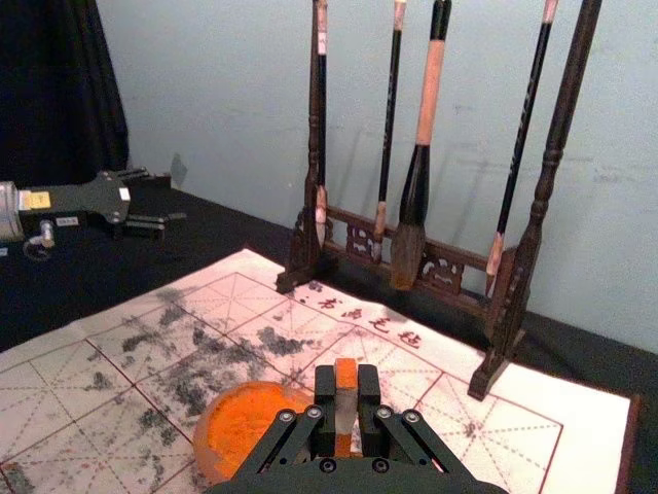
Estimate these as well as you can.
Between the block at [345, 397] and the spot at pixel [458, 327], the one closer to the camera is the block at [345, 397].
Depth-wise, of the spot at pixel [459, 206] and the spot at pixel [345, 379], the nearer is the spot at pixel [345, 379].
The block at [345, 397] and the spot at pixel [345, 379] are 7mm apart.
The distance from the camera to the spot at pixel [387, 331] is 422mm.
Measured from the camera, the farther of the spot at pixel [306, 137] and the spot at pixel [172, 132] is the spot at pixel [172, 132].
From the lens, the spot at pixel [62, 262] is about 557mm away.
